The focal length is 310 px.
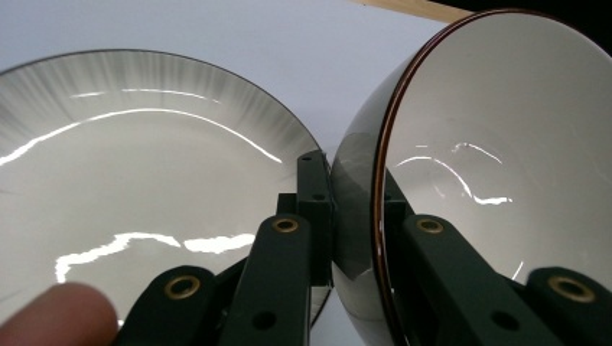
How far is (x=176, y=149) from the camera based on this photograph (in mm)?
185

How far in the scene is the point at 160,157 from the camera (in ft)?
0.59

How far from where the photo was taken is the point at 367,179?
7.8 centimetres

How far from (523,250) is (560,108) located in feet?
0.24

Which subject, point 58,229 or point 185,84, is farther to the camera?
point 185,84

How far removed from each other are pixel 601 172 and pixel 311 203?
153mm

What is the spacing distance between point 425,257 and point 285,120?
0.15m

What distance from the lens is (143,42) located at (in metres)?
0.22

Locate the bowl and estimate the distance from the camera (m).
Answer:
[497,144], 0.166 m

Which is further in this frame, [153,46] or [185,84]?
[153,46]

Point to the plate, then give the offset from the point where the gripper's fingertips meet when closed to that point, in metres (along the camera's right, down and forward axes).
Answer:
(145, 166), offset (-0.099, -0.006, 0.061)

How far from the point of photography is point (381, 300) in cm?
6.9

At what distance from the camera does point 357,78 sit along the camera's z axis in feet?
1.01

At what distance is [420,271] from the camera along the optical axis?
2.50 inches

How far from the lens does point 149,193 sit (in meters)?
0.17

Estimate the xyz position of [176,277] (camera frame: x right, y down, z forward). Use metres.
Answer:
(-0.026, 0.021, 0.062)

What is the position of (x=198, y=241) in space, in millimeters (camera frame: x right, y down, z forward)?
(-56, 36, 164)

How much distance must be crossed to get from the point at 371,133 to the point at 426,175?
0.10m

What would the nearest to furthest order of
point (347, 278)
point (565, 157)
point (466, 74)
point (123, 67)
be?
point (347, 278) < point (466, 74) < point (565, 157) < point (123, 67)
